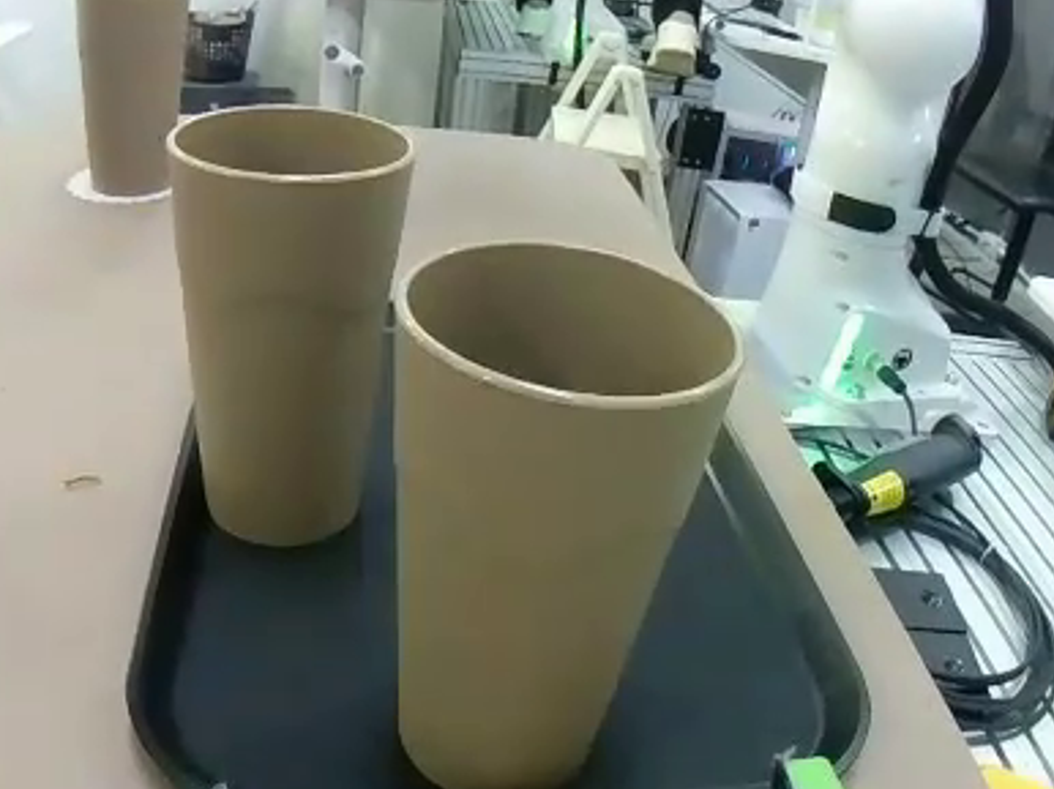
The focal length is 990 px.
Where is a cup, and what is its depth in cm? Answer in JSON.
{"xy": [290, 195], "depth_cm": 28.8}
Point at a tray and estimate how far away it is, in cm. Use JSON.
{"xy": [266, 645], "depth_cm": 33.5}
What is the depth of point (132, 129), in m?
0.66
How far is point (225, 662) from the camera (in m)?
0.33
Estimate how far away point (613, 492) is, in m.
0.21
